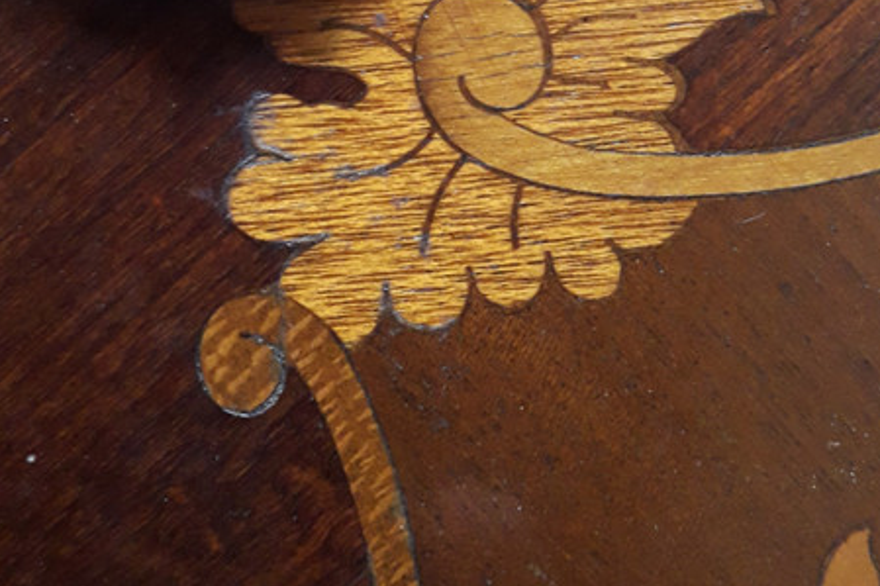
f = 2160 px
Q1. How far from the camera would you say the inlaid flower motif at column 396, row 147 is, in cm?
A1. 27.1 centimetres.

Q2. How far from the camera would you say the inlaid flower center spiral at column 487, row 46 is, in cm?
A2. 27.2 centimetres.

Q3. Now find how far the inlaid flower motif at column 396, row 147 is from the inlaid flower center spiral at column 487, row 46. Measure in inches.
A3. 0.7 inches.

